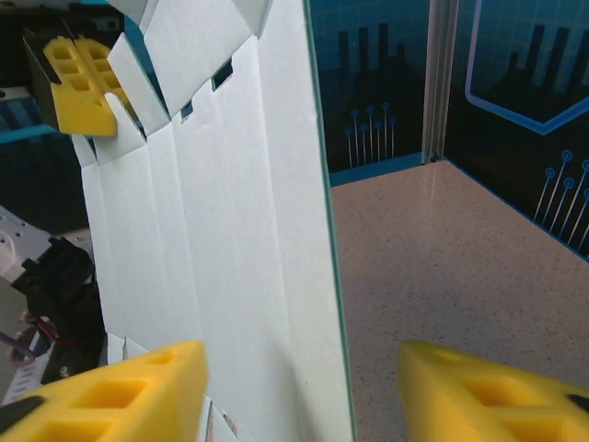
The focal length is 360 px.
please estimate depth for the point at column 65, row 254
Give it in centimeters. About 49.6 centimeters from the camera.
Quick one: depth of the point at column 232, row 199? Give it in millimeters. 121 millimeters, roughly.
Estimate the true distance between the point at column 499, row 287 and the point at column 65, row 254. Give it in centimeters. Roughly 61.9 centimeters in a straight line.
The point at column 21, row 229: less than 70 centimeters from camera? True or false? True.
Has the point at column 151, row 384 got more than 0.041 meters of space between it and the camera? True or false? True.
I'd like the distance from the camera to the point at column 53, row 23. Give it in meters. Approximately 0.230 meters.
